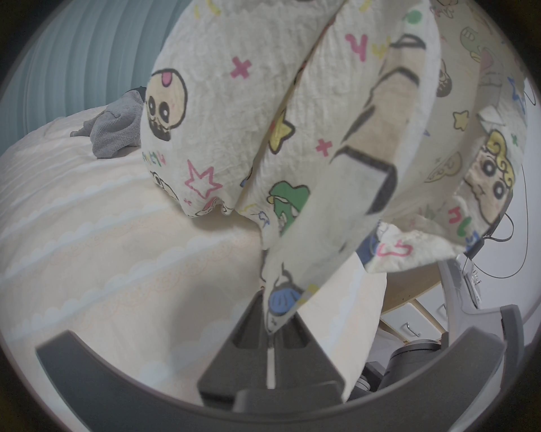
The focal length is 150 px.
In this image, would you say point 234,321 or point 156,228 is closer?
point 234,321

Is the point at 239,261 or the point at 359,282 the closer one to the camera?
the point at 239,261

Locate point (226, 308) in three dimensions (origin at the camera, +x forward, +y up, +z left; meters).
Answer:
(0.101, -0.075, 0.034)

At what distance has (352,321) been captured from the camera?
12.5 centimetres

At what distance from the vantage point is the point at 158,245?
0.115 m

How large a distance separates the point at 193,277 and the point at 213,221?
67mm

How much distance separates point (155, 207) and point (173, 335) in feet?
0.437

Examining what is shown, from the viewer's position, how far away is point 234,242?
0.486 ft

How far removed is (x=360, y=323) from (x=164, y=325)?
193 mm

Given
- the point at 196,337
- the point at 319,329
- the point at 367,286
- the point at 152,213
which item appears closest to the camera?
the point at 196,337

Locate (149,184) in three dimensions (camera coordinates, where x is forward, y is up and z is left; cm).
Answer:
(16.1, 4.2, 16.3)

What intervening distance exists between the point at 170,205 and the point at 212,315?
0.420 feet

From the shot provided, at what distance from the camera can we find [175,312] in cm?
8.5

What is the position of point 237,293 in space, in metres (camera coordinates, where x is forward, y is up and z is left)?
(0.113, -0.066, 0.027)

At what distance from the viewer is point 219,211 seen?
0.563 feet

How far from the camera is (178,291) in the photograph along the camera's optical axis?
0.097 m

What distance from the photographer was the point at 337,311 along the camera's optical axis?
5.12 inches

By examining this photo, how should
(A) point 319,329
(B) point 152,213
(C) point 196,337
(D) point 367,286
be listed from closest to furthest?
1. (C) point 196,337
2. (A) point 319,329
3. (B) point 152,213
4. (D) point 367,286

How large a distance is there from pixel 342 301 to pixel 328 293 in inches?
0.86

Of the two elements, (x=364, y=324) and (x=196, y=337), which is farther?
(x=364, y=324)

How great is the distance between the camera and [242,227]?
0.166m

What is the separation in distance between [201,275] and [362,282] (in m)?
0.201

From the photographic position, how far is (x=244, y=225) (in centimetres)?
17.0
